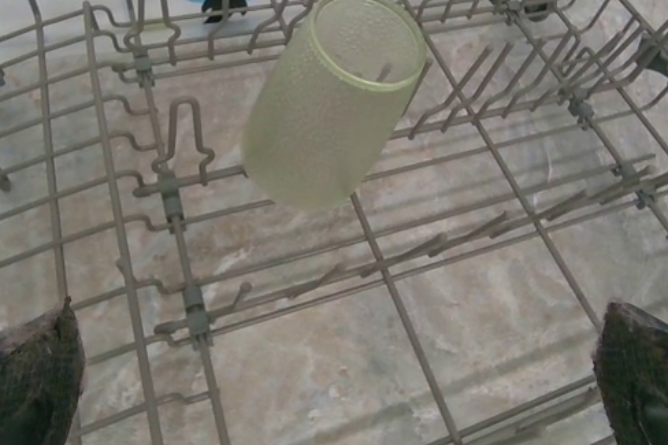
When the dish rack at column 185, row 299 is dragged toward the photo's centre, which side of it leads, right or left? -> right
Would the dish rack at column 185, row 299 sit on the left once the photo is rotated through 180 degrees? -> no
